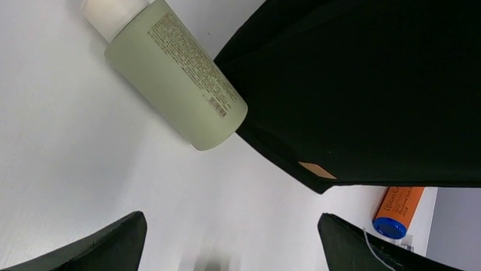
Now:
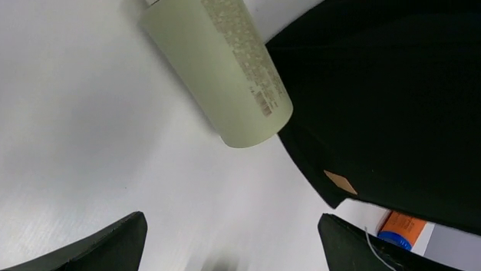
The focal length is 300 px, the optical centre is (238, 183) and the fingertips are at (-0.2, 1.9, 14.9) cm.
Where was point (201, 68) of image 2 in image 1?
[158, 86]
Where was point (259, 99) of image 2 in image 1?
[213, 103]
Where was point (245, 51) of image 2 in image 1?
[193, 66]
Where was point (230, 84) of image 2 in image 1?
[185, 95]
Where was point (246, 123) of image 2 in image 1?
[206, 126]
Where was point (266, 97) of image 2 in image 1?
[219, 101]
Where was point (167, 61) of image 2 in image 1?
[135, 87]
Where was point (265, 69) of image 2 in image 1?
[214, 78]
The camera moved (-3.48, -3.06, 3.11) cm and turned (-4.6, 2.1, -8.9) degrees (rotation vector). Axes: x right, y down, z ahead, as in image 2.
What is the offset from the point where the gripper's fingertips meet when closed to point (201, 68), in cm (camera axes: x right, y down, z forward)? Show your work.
Same point in image 1: (158, 86)
Lens distortion: small
Corrected for the turn = (158, 86) rotated by (4.6, -2.1, 8.9) degrees = (162, 45)
Parallax in x = 162 - 201 = -39 px
Pixels from centre = 162 - 238 = -76 px
Depth = (focal length · move right - pixels from centre · move ahead) / parallax = (300 · (-3.48) - (-76) · 3.11) / (-39) = (-1044 - (-236.36)) / (-39) = -807.64 / (-39) = 20.7 cm
Right of the camera = (x - centre x) · depth / focal length = (201 - 238) · 20.7 / 300 = -2.6 cm
Down from the camera = (y - centre y) · depth / focal length = (68 - 183) · 20.7 / 300 = -7.9 cm
Offset = (right, down, depth) - fingertips = (-2.6, -7.9, 20.7) - (-0.2, 1.9, 14.9) = (-2.4, -9.8, 5.8) cm
Between the fingers? no
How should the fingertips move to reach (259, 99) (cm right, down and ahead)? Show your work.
Same point in image 1: (213, 103)
Lens distortion: small
Corrected for the turn = (213, 103) rotated by (4.6, -2.1, 8.9) degrees = (216, 72)
Parallax in x = 216 - 259 = -43 px
Pixels from centre = 216 - 238 = -22 px
Depth = (focal length · move right - pixels from centre · move ahead) / parallax = (300 · (-3.48) - (-22) · 3.11) / (-43) = (-1044 - (-68.42)) / (-43) = -975.58 / (-43) = 22.7 cm
Right of the camera = (x - centre x) · depth / focal length = (259 - 238) · 22.7 / 300 = 1.6 cm
Down from the camera = (y - centre y) · depth / focal length = (99 - 183) · 22.7 / 300 = -6.4 cm
Offset = (right, down, depth) - fingertips = (1.6, -6.4, 22.7) - (-0.2, 1.9, 14.9) = (1.8, -8.3, 7.8) cm
Between the fingers? no
